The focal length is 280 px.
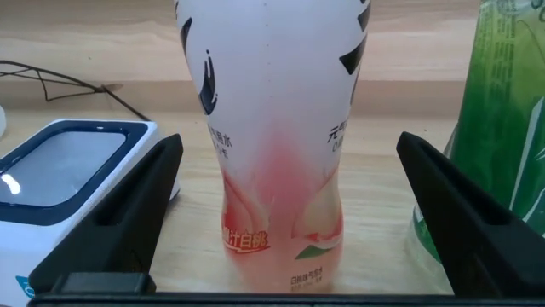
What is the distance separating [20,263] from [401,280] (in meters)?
0.207

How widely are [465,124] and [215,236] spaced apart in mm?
167

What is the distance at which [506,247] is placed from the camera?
6.8cm

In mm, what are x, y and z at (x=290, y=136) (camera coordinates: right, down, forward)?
(7, -5, 96)

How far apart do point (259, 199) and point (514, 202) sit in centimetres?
11.0

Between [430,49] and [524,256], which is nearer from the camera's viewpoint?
[524,256]

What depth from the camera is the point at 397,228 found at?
195 mm

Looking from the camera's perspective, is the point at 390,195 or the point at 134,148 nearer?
the point at 134,148

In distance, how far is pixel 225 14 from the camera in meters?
0.074

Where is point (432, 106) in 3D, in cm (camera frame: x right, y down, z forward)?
(20.1, -5.8, 34.7)

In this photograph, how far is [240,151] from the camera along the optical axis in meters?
0.102

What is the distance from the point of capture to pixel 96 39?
0.492 metres

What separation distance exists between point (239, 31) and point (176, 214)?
7.18 inches

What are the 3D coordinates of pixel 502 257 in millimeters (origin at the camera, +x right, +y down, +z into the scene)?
(56, 25, 66)

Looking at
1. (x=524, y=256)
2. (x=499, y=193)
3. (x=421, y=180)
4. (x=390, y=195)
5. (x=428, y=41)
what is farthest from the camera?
(x=428, y=41)

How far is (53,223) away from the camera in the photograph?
0.450 feet

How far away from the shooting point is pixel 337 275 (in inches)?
6.71

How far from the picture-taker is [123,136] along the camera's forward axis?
7.73 inches

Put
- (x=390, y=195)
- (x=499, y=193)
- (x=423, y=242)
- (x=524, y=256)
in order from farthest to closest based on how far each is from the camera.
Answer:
(x=390, y=195), (x=423, y=242), (x=499, y=193), (x=524, y=256)

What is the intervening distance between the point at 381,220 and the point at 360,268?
45mm

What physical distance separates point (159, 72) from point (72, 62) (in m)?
0.175

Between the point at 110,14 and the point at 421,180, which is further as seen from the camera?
the point at 110,14

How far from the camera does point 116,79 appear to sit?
1.746ft
